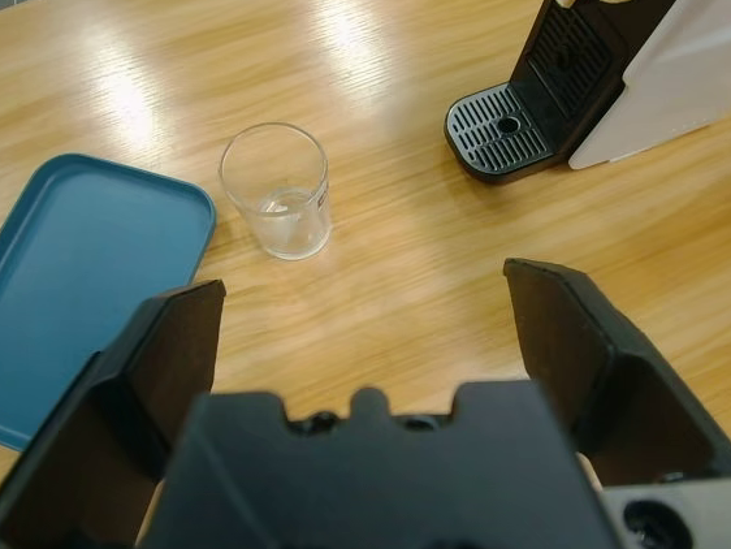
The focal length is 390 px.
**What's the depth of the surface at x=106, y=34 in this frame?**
roughly 0.410 meters

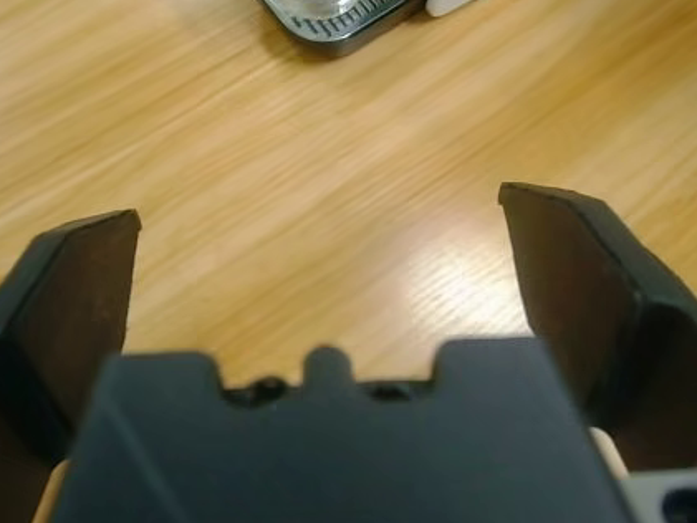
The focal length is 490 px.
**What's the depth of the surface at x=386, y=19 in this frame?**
roughly 0.312 meters

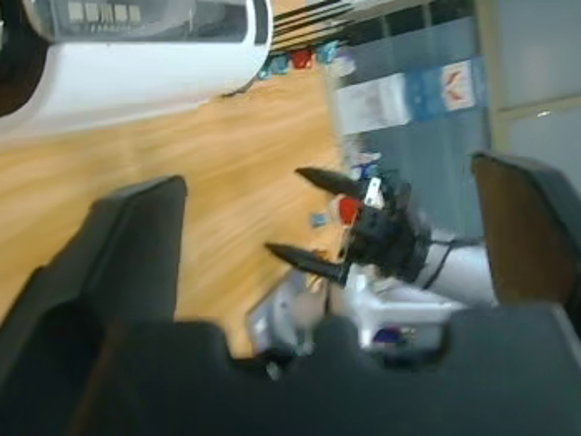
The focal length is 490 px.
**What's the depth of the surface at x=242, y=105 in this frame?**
roughly 0.744 meters

